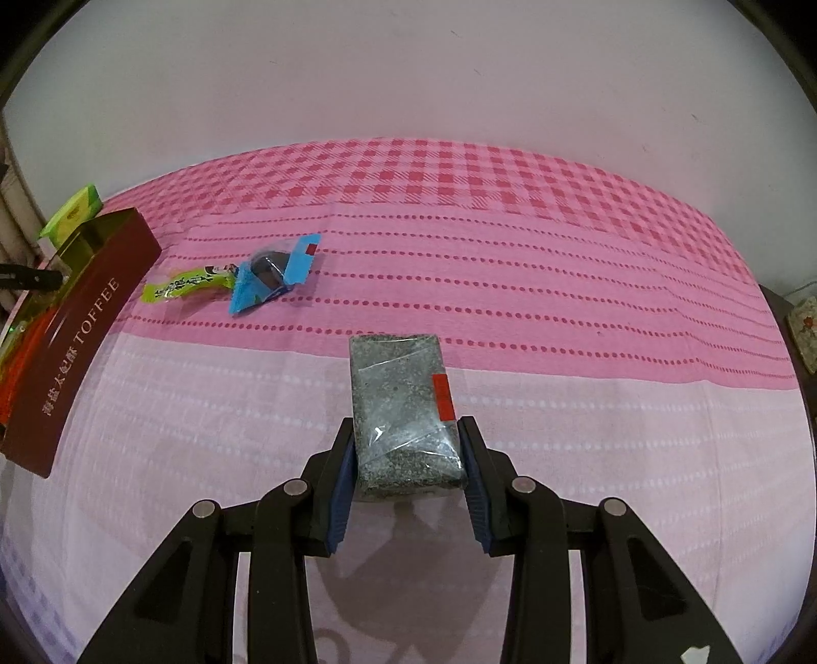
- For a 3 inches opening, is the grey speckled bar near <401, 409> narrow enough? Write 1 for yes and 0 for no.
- 1
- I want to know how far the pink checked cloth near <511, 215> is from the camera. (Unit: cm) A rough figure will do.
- 21 centimeters
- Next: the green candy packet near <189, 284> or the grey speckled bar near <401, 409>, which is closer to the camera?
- The grey speckled bar
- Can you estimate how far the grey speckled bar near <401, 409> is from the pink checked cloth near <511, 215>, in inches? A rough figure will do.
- 7 inches
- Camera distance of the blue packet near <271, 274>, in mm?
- 155 millimeters
